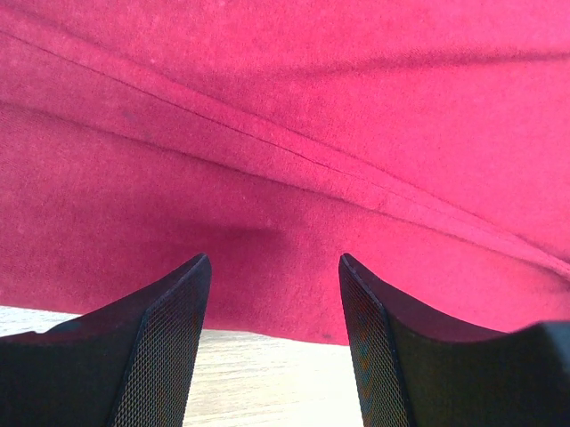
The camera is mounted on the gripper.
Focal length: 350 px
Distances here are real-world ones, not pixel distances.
How distant is point (375, 83) from point (239, 241)? A rough figure will do. Spell it out.

ten centimetres

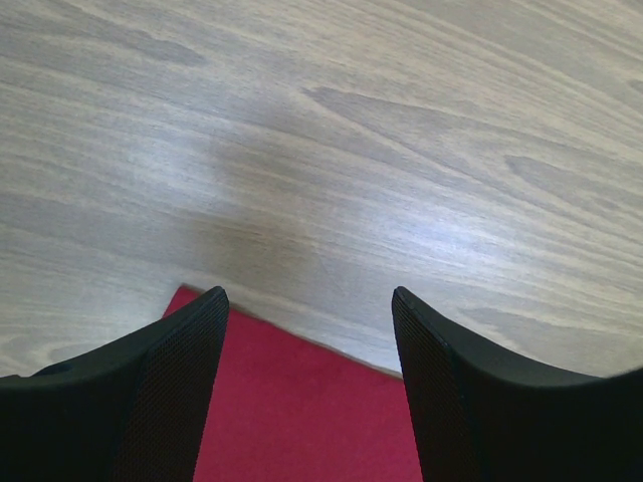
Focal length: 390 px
How distant is point (443, 247) from point (444, 344)? A rough figure will do. Spell it out.

fifteen centimetres

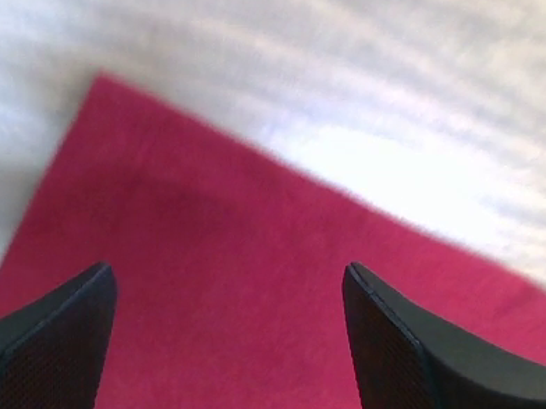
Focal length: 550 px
How distant is point (479, 138) from point (408, 377)? A rough figure will do. Spell it out.

fourteen centimetres

